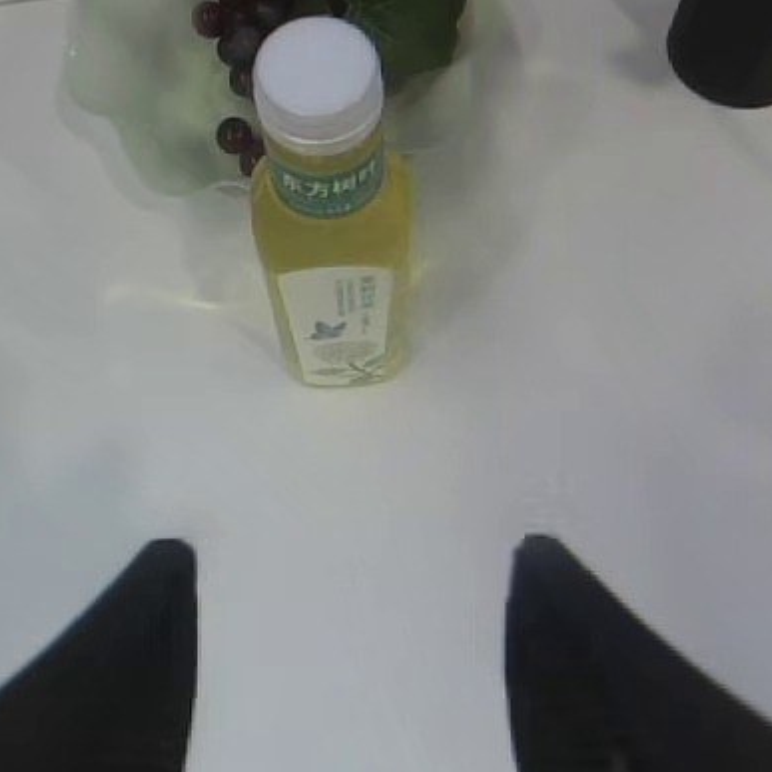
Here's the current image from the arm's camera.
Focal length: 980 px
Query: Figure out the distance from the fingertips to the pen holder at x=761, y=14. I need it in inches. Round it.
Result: The pen holder is 18 inches away.
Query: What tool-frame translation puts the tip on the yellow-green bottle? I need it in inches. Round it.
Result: To get to the yellow-green bottle: 0 inches left, 0 inches up and 9 inches forward.
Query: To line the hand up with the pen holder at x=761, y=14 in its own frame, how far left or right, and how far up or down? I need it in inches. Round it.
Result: To center the pen holder at x=761, y=14 on the tool axis, the gripper moves 8 inches right and 2 inches up.
